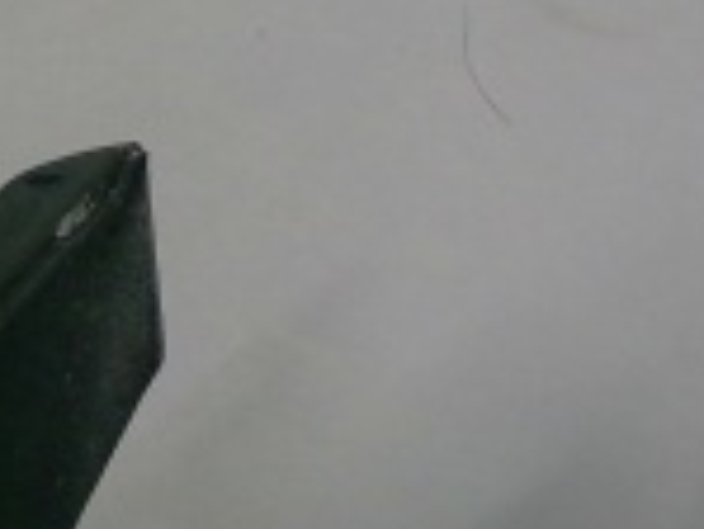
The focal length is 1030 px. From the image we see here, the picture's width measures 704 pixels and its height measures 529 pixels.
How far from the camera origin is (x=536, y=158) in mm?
164

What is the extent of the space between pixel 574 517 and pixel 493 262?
0.04 m

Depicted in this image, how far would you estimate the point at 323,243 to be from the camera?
0.16 m

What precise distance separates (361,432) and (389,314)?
0.063 ft

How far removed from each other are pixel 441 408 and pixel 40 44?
125mm

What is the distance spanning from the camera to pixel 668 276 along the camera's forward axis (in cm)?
14.4

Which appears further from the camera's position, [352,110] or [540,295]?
[352,110]

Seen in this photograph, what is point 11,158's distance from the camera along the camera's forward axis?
19.3 cm

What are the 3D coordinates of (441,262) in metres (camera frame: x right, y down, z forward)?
(0.014, -0.001, 0.155)

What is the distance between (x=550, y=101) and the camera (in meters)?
0.17

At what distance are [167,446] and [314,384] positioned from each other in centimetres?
2.1

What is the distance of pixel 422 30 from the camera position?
0.626ft

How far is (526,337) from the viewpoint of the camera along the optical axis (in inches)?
5.65

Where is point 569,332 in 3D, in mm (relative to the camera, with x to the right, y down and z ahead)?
(30, 9, 142)

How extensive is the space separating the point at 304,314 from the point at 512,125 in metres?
0.05

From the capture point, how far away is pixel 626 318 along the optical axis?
0.14 metres

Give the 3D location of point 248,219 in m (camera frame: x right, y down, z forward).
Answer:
(-0.016, -0.008, 0.170)

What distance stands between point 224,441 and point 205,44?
0.09 m

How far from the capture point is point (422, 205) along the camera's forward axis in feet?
0.54
